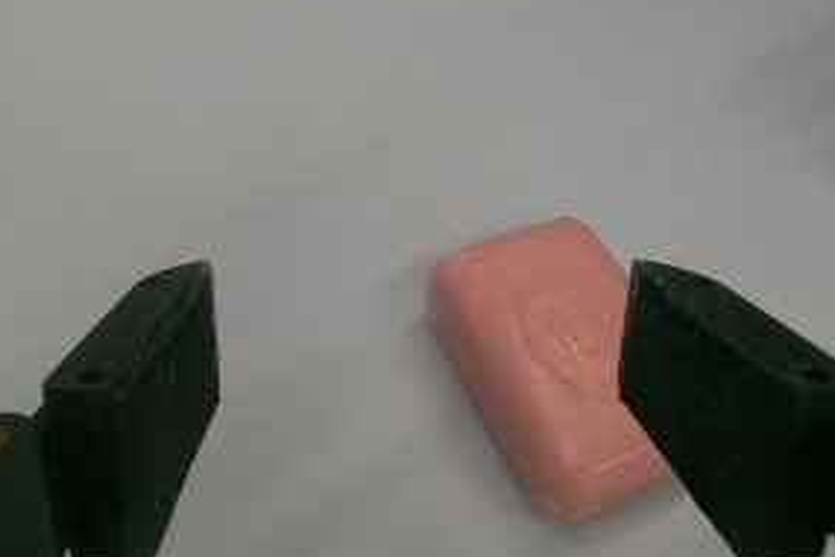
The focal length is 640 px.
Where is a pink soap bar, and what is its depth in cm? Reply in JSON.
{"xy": [528, 288], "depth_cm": 17.5}
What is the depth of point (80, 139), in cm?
24.1
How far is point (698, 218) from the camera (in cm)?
23.3
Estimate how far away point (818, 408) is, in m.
0.066
